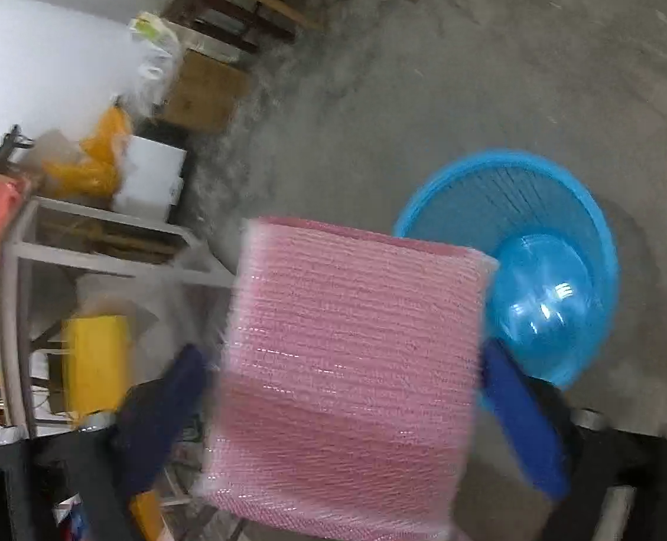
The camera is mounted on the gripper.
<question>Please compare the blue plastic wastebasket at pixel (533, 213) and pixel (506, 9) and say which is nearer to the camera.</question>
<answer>blue plastic wastebasket at pixel (533, 213)</answer>
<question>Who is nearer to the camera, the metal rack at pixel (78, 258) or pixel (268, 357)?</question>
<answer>pixel (268, 357)</answer>
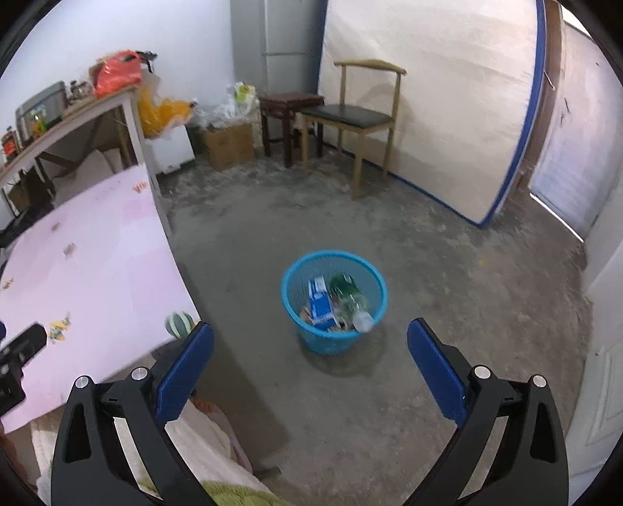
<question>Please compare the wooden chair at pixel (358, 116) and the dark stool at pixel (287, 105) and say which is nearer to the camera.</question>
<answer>wooden chair</answer>
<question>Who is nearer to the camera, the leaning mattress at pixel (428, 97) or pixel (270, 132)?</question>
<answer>leaning mattress at pixel (428, 97)</answer>
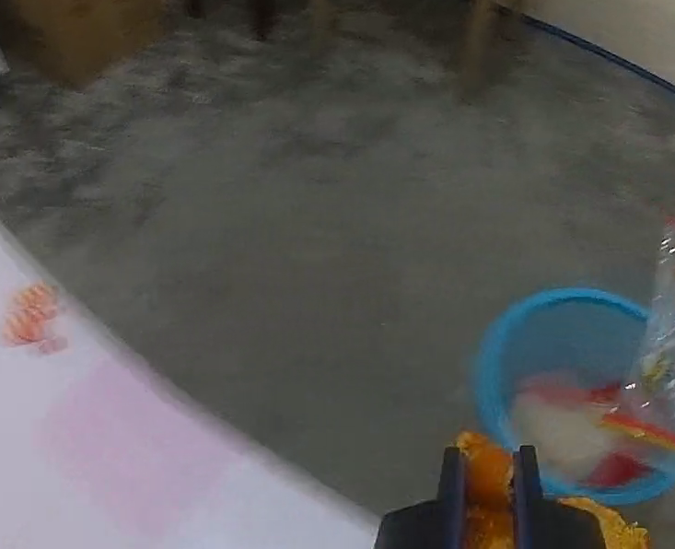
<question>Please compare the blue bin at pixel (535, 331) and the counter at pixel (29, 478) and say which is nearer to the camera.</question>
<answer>counter</answer>
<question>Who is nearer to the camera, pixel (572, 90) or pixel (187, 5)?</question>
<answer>pixel (572, 90)</answer>
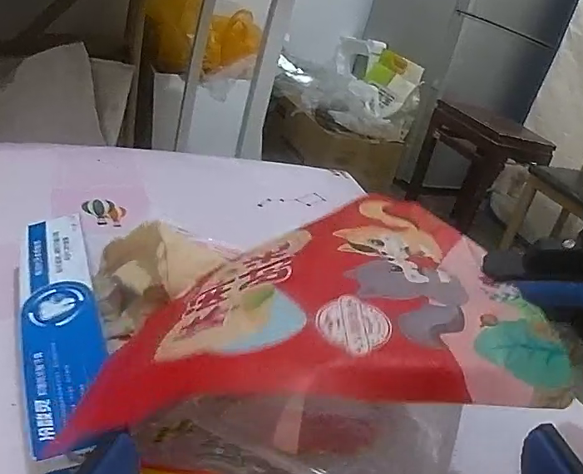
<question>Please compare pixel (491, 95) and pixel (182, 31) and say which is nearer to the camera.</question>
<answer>pixel (182, 31)</answer>
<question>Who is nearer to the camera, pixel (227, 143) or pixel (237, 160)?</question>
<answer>pixel (237, 160)</answer>
